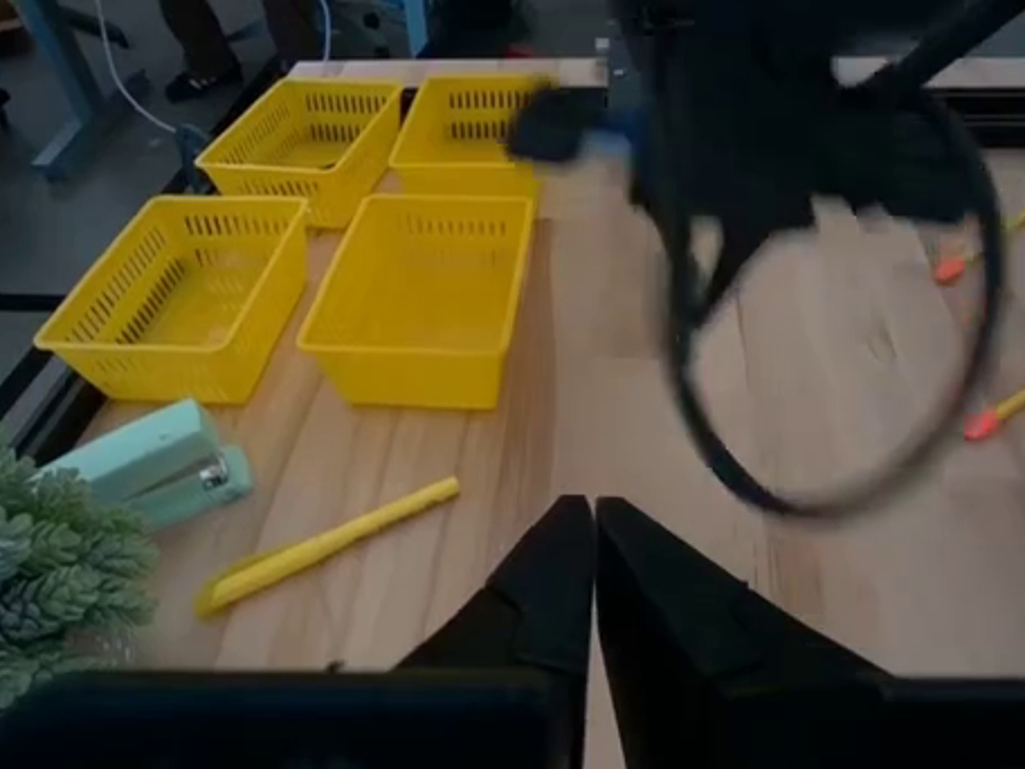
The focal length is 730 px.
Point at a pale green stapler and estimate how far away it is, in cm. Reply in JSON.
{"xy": [160, 468], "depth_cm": 35.4}
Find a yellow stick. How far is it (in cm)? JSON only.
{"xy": [266, 570], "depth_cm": 34.5}
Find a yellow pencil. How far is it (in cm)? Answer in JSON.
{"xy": [985, 423], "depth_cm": 39.8}
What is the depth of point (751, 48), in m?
0.250
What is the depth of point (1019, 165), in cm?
58.5
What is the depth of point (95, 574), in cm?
25.0
